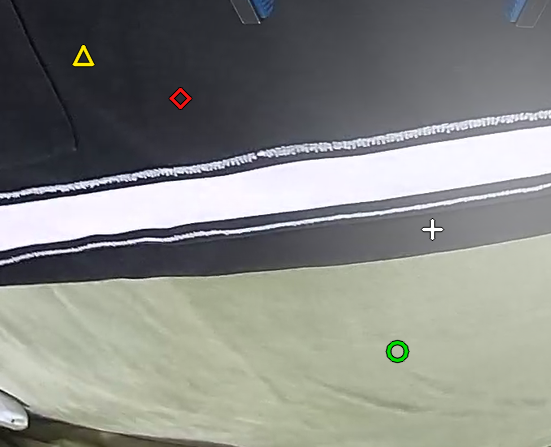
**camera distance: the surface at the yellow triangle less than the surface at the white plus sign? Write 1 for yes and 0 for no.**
1

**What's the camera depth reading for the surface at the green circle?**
I'd estimate 14.4 inches.

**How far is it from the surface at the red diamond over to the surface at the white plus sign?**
5.4 inches

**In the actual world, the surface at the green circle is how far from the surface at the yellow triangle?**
They're about 11.6 inches apart.

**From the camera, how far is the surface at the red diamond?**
Looks like 8.0 inches.

